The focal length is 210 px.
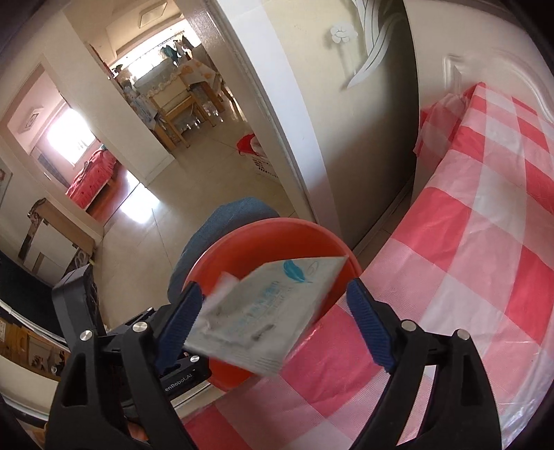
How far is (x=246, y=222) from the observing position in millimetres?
363

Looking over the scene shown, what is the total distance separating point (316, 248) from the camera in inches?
9.96

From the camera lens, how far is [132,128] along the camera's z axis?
1.529m

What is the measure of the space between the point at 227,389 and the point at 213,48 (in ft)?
1.625

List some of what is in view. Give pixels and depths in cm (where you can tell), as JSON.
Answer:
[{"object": "red-and-white checked tablecloth", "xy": [467, 242]}, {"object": "blue cushioned stool", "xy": [221, 221], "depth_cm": 34.5}, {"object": "red plastic basin", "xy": [263, 239], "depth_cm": 28.1}]

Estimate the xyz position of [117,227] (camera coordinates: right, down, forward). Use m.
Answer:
(-1.585, 0.018, 1.723)

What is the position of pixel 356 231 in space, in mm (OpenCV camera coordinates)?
(259, 19, 636)

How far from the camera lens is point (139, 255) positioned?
1.287 meters

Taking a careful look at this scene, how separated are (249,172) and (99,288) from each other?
1.616 m

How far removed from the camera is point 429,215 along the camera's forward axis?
0.119 m

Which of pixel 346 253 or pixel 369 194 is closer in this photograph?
pixel 346 253

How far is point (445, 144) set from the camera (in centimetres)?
29.3

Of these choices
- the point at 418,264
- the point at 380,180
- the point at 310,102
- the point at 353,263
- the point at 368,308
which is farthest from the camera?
the point at 380,180

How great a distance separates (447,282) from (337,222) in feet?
1.231

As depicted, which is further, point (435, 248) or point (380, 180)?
point (380, 180)

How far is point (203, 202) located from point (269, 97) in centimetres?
114.9

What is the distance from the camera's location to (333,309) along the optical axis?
0.117 m

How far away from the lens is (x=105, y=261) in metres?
1.492
